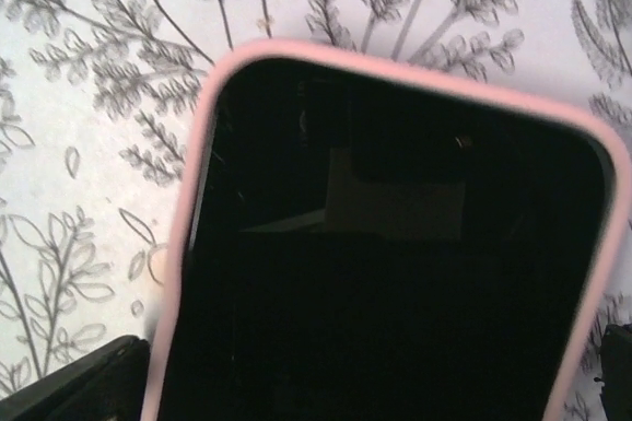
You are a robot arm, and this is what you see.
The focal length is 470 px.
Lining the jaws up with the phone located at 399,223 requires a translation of 0.3 centimeters to the right and 2.7 centimeters up.
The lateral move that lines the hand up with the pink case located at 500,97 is 2.1 centimeters to the right.
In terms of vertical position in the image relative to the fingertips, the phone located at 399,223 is further up.
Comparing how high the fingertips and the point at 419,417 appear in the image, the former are higher.
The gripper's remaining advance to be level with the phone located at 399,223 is 0.8 centimeters.
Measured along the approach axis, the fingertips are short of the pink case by 1.3 centimeters.
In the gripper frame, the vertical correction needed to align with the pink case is 5.1 centimeters up.
